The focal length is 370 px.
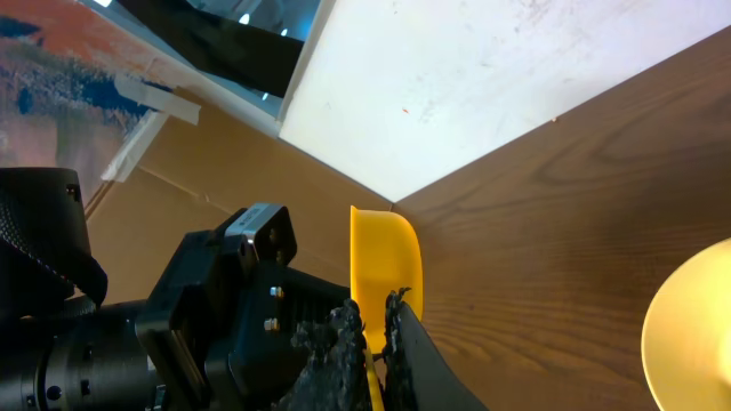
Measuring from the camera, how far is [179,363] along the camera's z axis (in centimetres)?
13.8

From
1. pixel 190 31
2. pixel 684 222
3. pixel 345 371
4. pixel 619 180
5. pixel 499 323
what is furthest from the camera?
pixel 190 31

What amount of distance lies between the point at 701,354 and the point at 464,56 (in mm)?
418

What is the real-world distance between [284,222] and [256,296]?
0.254 ft

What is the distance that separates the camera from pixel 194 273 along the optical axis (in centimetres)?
15.3

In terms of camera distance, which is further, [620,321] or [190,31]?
[190,31]

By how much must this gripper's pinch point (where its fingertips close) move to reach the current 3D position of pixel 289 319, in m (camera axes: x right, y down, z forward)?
(-0.032, 0.018, 0.073)

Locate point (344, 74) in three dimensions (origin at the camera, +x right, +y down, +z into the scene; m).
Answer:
(-0.030, -0.221, 0.637)

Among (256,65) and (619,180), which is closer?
(619,180)

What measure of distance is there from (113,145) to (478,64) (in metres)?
0.732

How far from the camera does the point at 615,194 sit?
1.225 feet

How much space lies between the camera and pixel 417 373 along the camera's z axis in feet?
0.204

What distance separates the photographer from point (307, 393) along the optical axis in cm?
6.1

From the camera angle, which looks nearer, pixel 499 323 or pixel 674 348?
pixel 674 348

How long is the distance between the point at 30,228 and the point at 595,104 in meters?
0.554

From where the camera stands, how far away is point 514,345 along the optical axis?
393mm

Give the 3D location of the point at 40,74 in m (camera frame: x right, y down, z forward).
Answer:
(-0.653, -0.261, 0.745)

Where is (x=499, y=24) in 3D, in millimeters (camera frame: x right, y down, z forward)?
(167, -216, 445)

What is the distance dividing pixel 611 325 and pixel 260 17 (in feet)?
2.258

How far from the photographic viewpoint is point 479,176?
2.136ft

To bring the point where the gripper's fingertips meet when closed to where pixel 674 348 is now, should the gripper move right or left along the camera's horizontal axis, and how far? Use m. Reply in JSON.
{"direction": "right", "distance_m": 0.171}

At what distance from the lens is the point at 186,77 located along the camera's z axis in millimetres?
856

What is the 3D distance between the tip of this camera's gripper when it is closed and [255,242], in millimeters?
115

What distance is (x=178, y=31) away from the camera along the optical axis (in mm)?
799

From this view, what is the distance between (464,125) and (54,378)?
593 mm

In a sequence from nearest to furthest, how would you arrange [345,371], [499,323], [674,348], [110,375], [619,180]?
1. [345,371]
2. [110,375]
3. [674,348]
4. [619,180]
5. [499,323]

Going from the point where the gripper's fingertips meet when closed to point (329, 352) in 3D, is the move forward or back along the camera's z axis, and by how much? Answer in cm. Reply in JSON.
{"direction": "back", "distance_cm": 2.0}
